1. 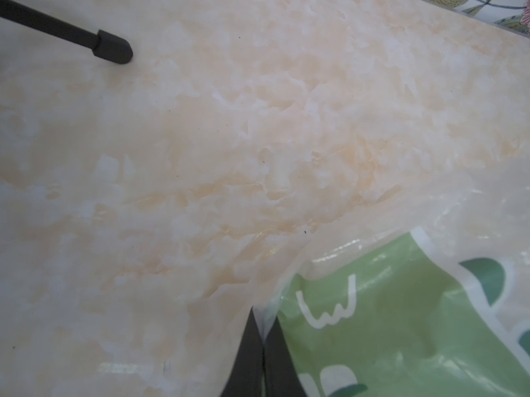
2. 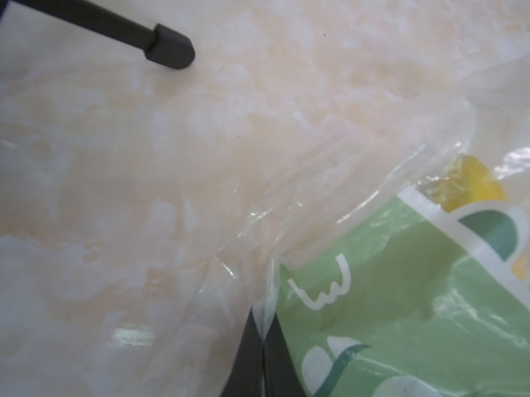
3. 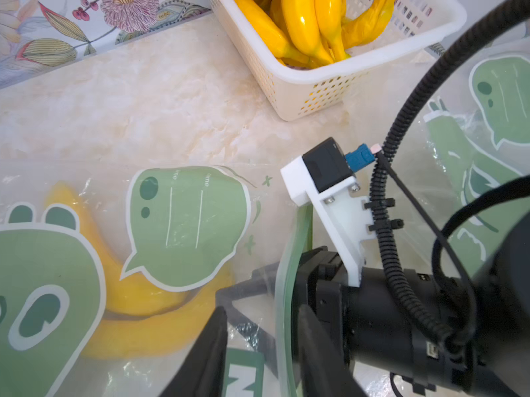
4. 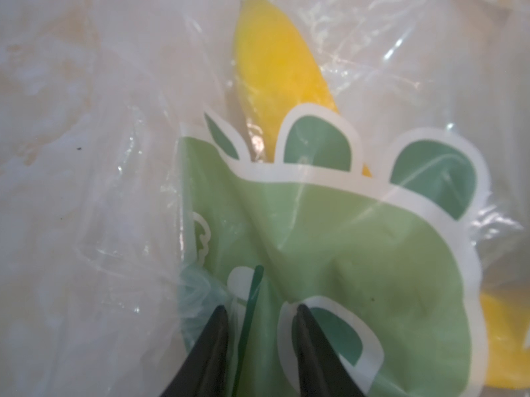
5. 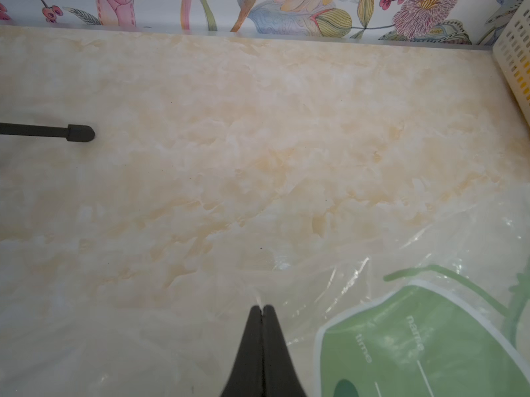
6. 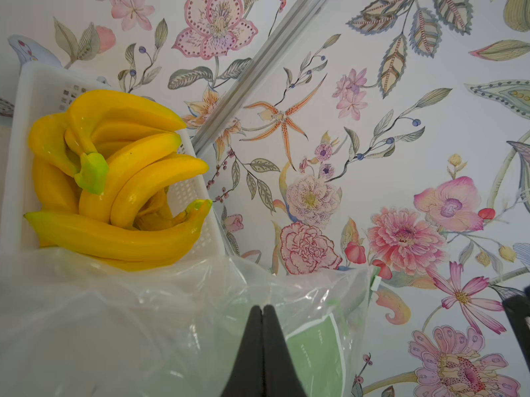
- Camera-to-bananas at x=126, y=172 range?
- 300 millimeters.
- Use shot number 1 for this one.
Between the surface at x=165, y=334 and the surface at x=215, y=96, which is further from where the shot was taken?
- The surface at x=215, y=96.
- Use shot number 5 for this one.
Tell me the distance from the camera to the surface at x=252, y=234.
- 202 millimeters.
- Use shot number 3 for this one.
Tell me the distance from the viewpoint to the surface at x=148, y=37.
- 365 millimeters.
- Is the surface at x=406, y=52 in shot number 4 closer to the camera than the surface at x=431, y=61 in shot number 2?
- Yes.
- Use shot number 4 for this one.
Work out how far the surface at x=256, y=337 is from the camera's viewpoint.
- 91 millimeters.
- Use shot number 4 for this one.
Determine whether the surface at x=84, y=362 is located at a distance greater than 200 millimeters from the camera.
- No.
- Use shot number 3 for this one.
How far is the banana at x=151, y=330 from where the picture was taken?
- 208 millimeters.
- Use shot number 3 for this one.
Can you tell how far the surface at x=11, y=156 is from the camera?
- 270 millimeters.
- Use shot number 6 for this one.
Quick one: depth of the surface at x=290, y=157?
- 521 millimeters.
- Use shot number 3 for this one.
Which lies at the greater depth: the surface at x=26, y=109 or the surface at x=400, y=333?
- The surface at x=26, y=109.
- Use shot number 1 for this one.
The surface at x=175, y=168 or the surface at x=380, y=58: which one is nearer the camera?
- The surface at x=175, y=168.
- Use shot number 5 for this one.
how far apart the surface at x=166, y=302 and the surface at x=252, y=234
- 85 millimeters.
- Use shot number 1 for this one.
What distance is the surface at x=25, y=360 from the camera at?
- 113 millimeters.
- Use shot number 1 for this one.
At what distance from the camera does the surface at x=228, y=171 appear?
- 155 millimeters.
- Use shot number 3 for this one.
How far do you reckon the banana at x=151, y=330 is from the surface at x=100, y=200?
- 150 millimeters.
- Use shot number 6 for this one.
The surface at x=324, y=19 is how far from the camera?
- 466 millimeters.
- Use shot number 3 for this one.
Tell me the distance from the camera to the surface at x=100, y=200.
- 256 millimeters.
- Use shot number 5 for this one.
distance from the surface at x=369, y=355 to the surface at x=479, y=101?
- 318 millimeters.
